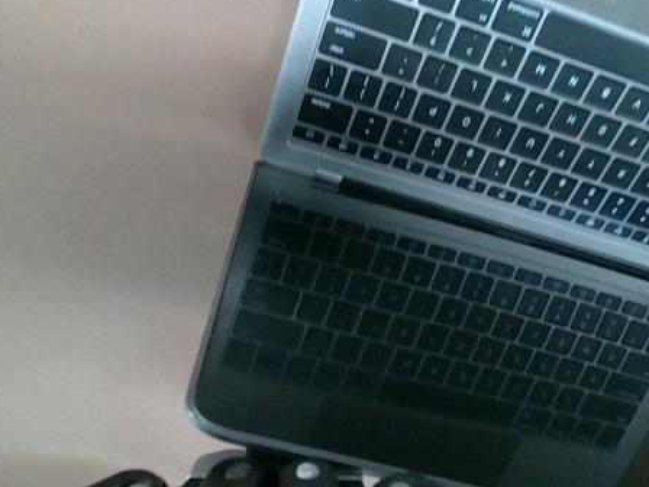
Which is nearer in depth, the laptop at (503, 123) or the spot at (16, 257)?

laptop at (503, 123)

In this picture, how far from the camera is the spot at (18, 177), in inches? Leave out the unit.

12.4

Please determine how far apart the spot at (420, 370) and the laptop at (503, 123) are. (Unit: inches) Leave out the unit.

5.9

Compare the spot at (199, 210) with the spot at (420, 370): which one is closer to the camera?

spot at (420, 370)

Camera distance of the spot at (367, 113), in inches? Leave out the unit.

11.4

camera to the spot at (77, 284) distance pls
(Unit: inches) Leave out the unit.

13.9

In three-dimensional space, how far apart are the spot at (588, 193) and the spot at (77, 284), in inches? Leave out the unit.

12.3

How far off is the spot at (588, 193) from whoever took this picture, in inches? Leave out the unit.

12.4

